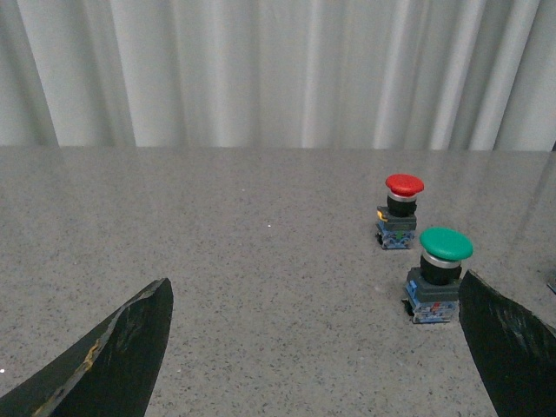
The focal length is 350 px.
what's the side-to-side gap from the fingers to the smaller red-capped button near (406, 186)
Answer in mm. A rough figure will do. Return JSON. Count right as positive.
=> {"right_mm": 118}
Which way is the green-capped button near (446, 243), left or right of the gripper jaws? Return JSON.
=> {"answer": "right"}
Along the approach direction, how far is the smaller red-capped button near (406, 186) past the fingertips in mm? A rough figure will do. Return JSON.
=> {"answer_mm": 233}
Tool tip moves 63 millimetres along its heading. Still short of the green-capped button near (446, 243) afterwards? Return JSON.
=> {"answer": true}
